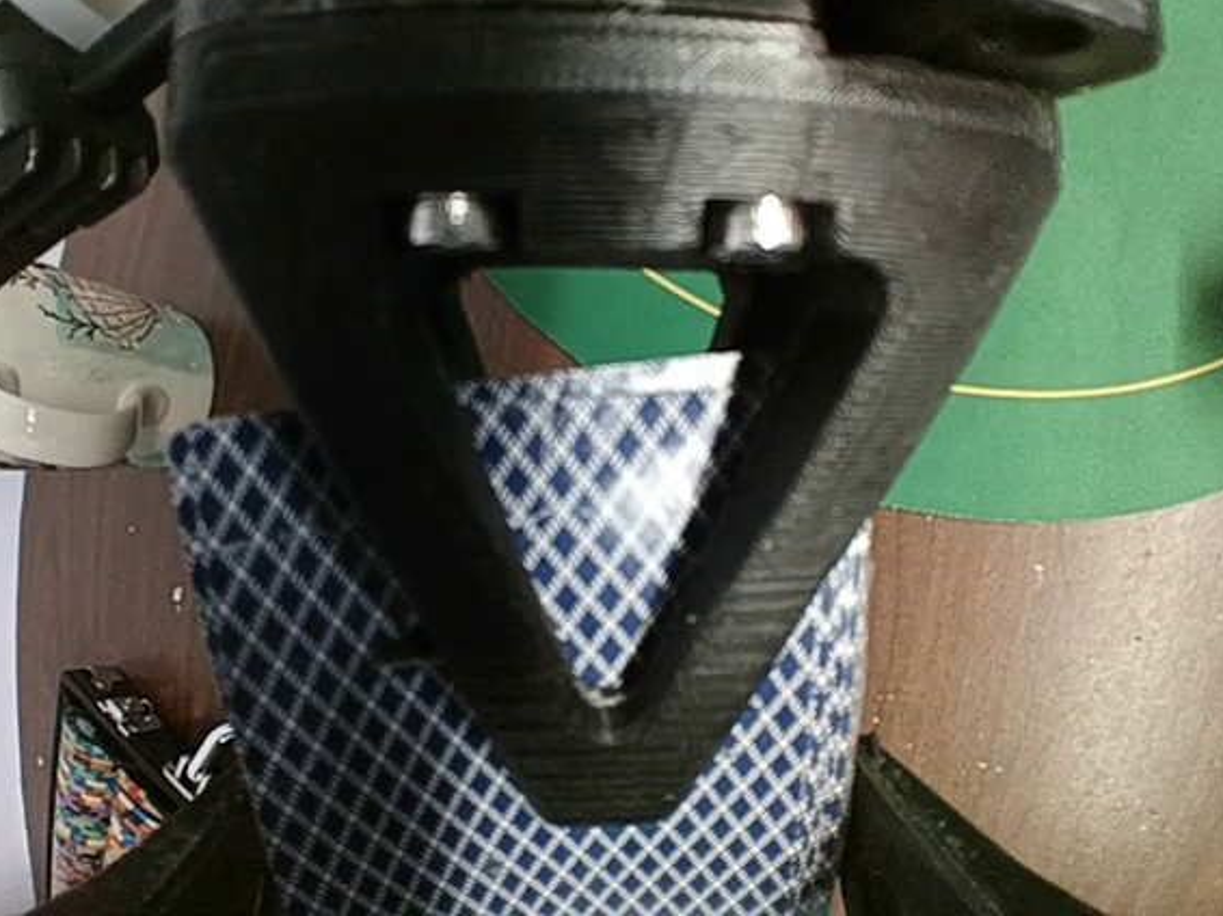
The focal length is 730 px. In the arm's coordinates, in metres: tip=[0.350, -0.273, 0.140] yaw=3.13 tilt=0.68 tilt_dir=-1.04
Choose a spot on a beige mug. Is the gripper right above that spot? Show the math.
Beige mug: pixel (72, 374)
Going straight down, the gripper lands at: (567, 790)
Error right in the picture: about -0.216 m
Error up in the picture: about 0.088 m
Picture right, in the arm's axes = (cos(yaw), sin(yaw)) = (cos(3.13), sin(3.13)) = (-1.000, 0.012)
Picture up, in the arm's axes = (-sin(yaw), cos(yaw)) = (-0.012, -1.000)
Move = error right * picture right + error up * picture up = -0.216 * (-1.000, 0.012) + 0.088 * (-0.012, -1.000) = (0.215, -0.091) m
Target = tip + move = (0.350, -0.273) + (0.215, -0.091) = (0.565, -0.364) m
Length of the move = sqrt(0.215^2 + (-0.091)^2) = 0.233 m
Lined up (within 0.02 m)? 0.233 >= 0.02, so no
